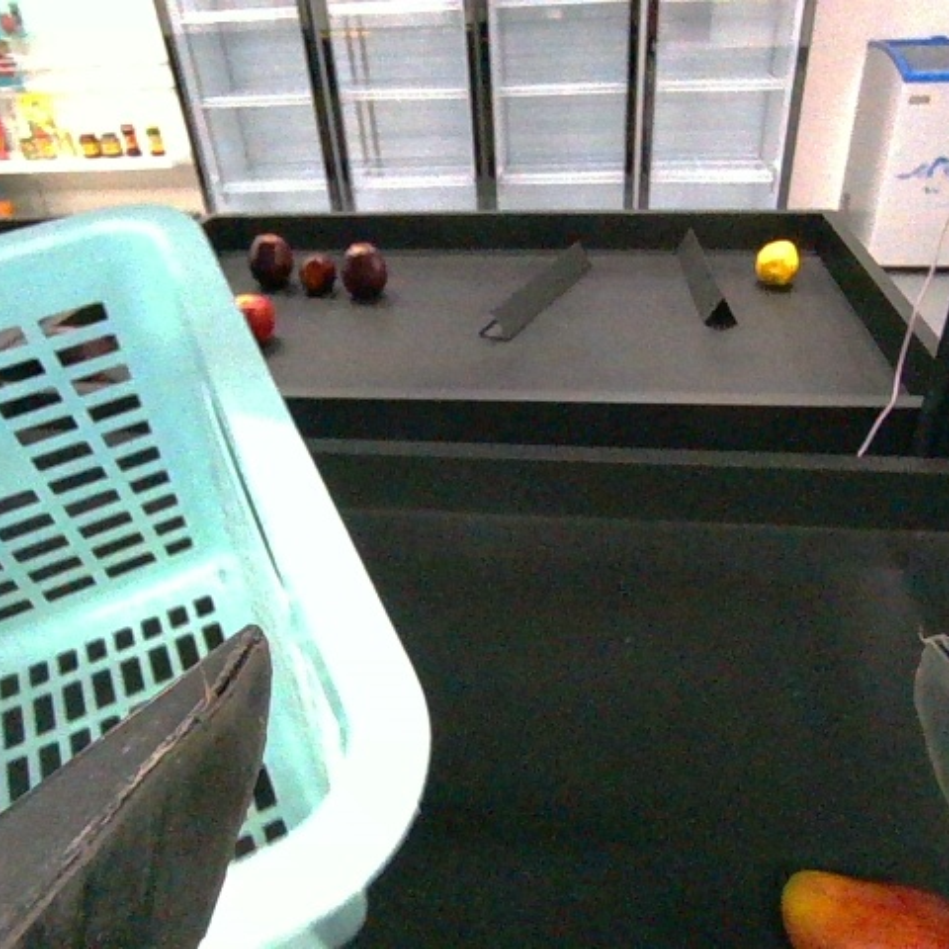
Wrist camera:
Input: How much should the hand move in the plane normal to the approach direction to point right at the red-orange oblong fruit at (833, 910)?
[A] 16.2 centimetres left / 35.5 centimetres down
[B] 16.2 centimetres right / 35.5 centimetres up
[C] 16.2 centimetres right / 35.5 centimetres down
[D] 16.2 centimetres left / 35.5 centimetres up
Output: C
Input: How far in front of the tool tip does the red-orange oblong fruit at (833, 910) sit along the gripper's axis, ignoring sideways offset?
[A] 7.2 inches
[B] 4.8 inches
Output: A
